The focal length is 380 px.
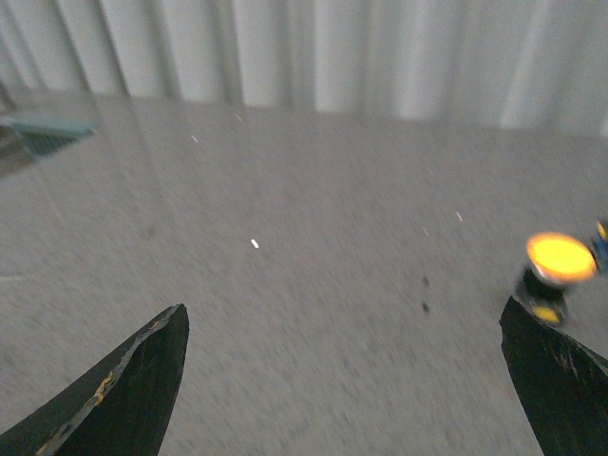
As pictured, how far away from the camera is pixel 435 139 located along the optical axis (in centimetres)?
59.0

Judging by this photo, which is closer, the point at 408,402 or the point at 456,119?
the point at 408,402

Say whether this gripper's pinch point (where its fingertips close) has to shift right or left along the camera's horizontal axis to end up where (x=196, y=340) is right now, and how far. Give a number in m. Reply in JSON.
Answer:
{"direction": "left", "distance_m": 0.094}

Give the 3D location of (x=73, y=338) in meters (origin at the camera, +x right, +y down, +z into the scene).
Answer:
(-0.189, 0.086, 0.309)

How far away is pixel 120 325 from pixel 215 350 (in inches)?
3.57

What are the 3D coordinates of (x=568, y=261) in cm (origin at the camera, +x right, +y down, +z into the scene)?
(17.2, 1.8, 24.4)

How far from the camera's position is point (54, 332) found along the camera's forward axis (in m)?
0.316

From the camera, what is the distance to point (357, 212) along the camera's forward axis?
43.4 cm

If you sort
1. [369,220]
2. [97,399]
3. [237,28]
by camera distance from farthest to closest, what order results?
[237,28] → [369,220] → [97,399]

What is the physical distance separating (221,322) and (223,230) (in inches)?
5.22

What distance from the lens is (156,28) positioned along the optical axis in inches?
27.23

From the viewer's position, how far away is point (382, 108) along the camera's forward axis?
2.177ft

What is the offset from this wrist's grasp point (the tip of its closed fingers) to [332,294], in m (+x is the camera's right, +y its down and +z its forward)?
(0.016, 0.032, 0.231)

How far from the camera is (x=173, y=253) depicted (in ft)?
1.289

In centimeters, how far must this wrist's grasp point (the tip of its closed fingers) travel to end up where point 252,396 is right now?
18.7

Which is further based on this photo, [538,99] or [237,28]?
[237,28]

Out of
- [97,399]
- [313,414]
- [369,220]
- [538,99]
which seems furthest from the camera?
[538,99]

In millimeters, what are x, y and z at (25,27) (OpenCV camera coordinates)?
(-553, -410, 748)

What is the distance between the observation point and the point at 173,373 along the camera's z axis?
0.090 m

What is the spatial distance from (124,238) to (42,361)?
15.6 centimetres

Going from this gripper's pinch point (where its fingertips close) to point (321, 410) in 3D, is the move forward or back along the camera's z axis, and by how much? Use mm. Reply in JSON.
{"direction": "forward", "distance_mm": 147}

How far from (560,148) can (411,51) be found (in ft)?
0.870

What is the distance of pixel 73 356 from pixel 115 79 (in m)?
0.659

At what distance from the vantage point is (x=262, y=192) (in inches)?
19.00

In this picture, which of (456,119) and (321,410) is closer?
(321,410)

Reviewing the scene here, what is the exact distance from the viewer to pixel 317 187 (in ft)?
1.588

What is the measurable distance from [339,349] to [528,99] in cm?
52.9
